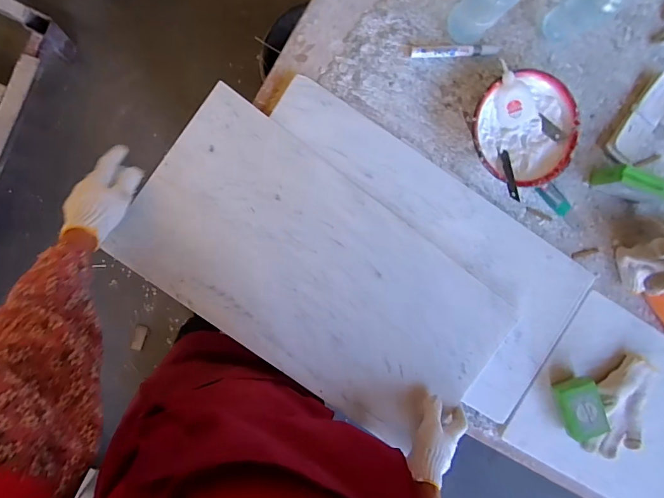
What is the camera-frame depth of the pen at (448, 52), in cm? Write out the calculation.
Edges: (408, 52), (499, 51)
True size parallel to the image plane ≈ 14.6 cm
Apparent size = sqrt((499 - 408)^2 + (52 - 51)^2) = 91 px
Focal length ≈ 360 px
Depth = focal length * true size / apparent size = 360 * 14.6 / 91 = 57.8 cm
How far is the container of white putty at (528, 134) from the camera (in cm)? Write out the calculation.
Edges: (525, 68), (525, 188)
True size parallel to the image plane ≈ 19.0 cm
Apparent size = 188 - 68 = 120 px
Depth = focal length * true size / apparent size = 360 * 19.0 / 120 = 57.0 cm
